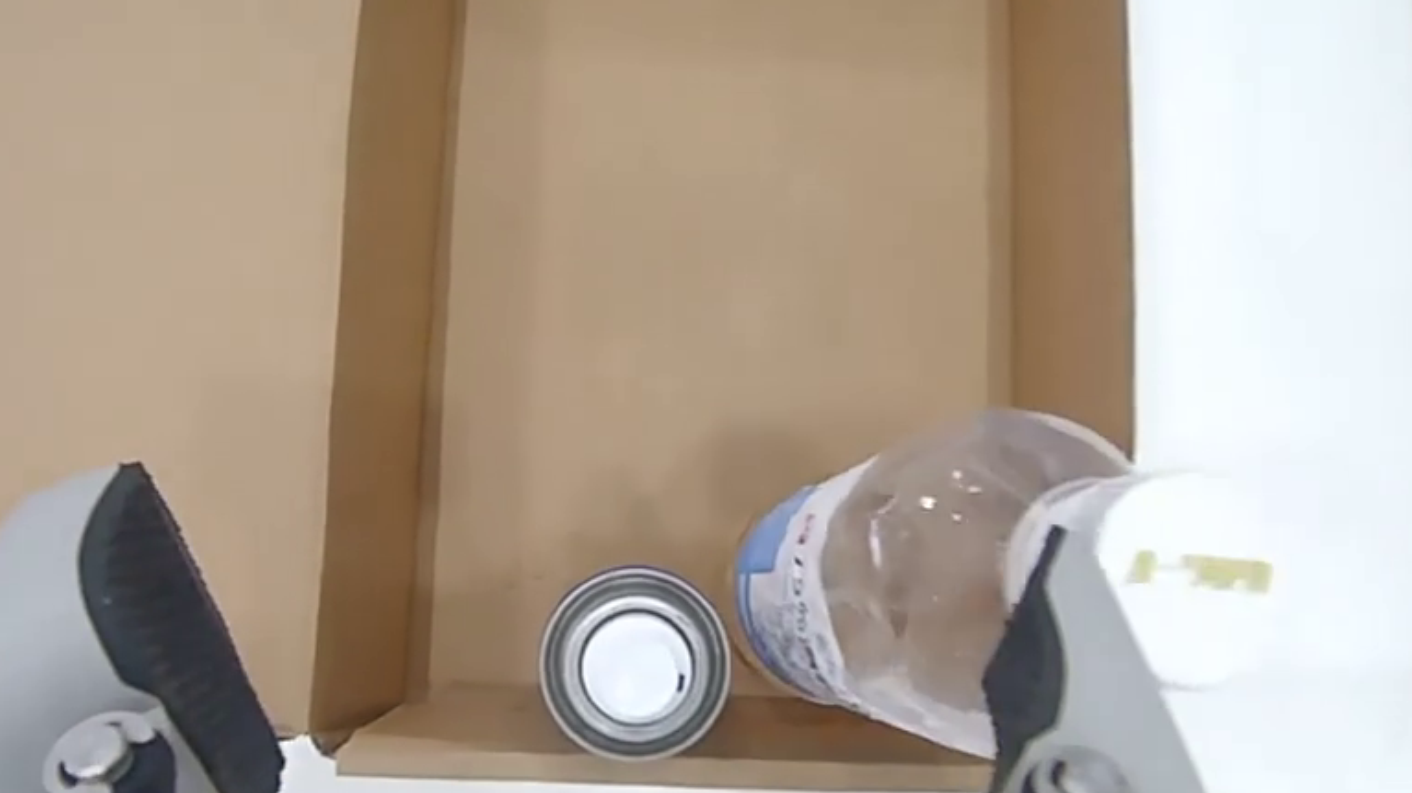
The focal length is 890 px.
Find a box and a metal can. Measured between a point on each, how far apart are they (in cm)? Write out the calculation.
Box: at (492, 127), depth ≈ 30.4 cm
Metal can: at (632, 654), depth ≈ 19.0 cm
Difference in the image plane ≈ 17.1 cm
Depth difference = 30.4 - 19.0 = 11.4 cm
Total distance = √(difference in the image plane² + depth difference²) = √(17.1² + 11.4²) = 20.6 cm
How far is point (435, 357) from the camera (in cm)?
29.7
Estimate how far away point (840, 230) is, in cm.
30.4
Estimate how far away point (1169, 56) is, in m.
0.317
